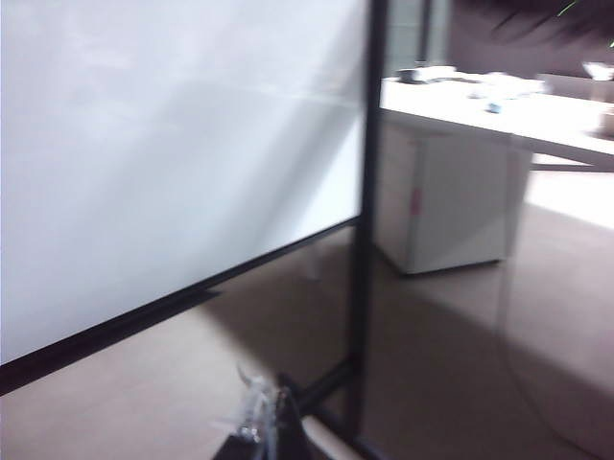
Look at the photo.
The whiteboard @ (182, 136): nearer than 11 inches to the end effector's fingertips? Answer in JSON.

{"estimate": false}

